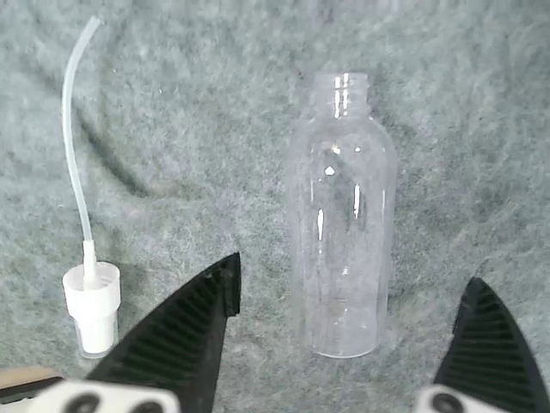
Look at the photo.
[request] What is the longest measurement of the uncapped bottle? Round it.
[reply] Roughly 6in at its longest.
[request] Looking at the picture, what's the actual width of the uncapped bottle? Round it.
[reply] Close to 2in.
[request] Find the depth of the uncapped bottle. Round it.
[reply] Depth: 7in.
